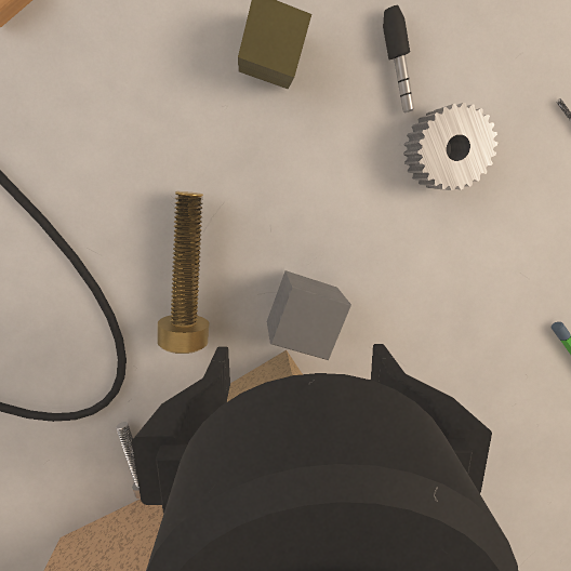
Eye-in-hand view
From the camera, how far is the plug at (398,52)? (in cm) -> 21.2
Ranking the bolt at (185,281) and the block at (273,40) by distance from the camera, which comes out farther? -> bolt
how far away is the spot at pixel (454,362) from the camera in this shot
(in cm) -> 28.4
